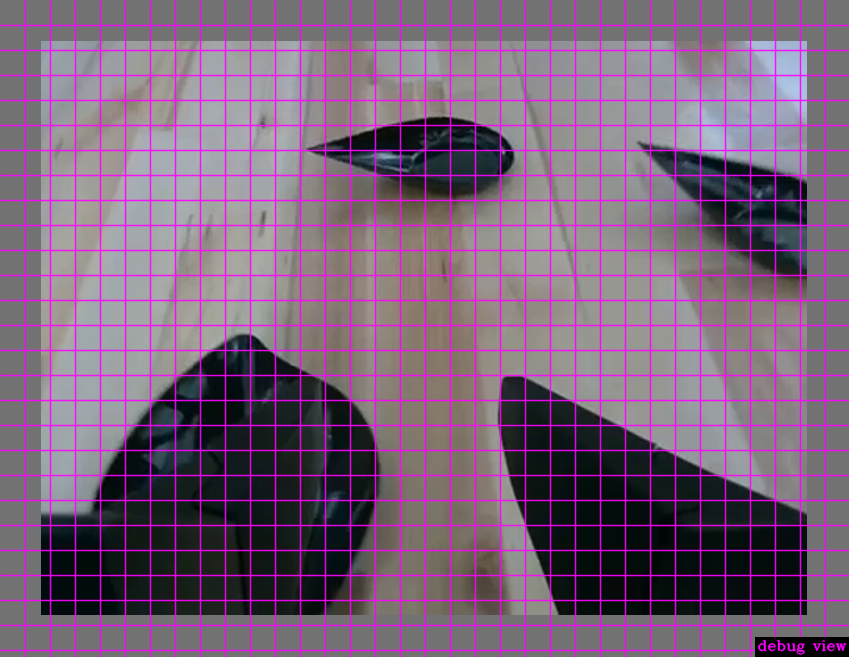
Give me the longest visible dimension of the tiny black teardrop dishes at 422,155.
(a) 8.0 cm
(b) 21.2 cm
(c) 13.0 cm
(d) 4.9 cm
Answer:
a
